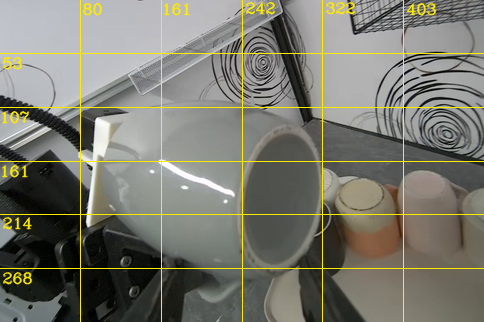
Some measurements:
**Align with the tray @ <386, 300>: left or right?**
That's right.

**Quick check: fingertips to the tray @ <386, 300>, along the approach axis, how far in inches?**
About 5.4in along the axis.

